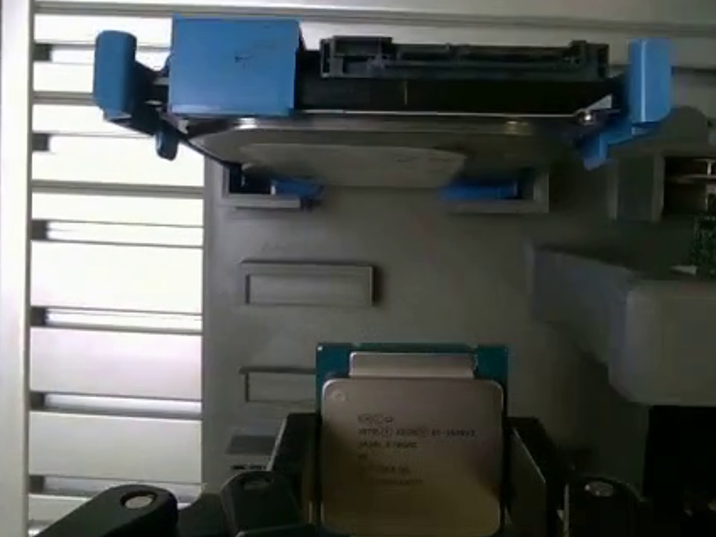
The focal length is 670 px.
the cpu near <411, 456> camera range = 0.14 m.
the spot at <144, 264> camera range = 0.30 m.
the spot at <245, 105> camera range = 0.13 m.
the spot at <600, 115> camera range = 0.14 m.
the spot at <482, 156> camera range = 0.18 m.
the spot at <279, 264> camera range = 0.28 m.
